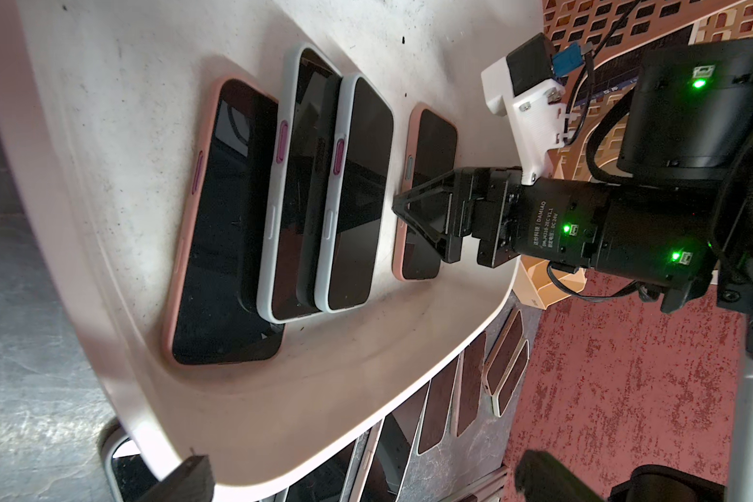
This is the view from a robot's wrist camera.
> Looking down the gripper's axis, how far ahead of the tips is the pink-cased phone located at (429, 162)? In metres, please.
about 0.267 metres
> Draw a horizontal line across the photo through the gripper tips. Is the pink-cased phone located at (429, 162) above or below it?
above
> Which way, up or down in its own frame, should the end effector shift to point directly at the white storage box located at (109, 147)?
up
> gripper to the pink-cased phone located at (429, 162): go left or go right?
right
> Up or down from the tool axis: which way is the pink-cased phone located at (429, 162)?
up
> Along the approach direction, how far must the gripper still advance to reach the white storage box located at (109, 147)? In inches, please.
about 3.7 inches
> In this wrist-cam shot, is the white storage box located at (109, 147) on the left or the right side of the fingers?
left
